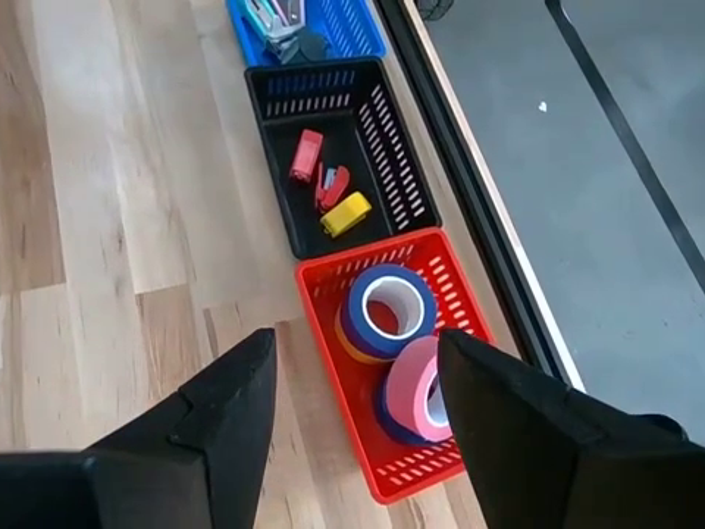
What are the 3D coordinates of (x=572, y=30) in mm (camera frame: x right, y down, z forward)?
(867, -930, 1938)

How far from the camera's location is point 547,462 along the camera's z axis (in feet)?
0.220

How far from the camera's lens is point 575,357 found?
1.386 metres

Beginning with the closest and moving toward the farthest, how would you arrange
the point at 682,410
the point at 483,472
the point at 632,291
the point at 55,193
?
the point at 483,472, the point at 55,193, the point at 682,410, the point at 632,291

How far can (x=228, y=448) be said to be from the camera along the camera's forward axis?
0.216 ft

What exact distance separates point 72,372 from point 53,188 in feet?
0.464

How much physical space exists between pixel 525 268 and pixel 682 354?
4.586ft

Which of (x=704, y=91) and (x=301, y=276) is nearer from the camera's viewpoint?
(x=301, y=276)

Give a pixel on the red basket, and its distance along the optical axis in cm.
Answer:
[429, 470], 29.4 cm

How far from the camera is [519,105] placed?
169.6cm

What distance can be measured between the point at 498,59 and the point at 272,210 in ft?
5.428

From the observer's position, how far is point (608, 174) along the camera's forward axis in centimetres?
168.6

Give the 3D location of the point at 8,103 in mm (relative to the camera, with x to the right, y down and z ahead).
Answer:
(-276, -129, 355)

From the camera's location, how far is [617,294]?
1508 millimetres

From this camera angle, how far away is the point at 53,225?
33.2 centimetres

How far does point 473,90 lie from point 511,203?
439 millimetres

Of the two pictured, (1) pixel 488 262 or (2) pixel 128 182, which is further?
(1) pixel 488 262

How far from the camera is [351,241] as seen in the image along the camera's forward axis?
0.384 m
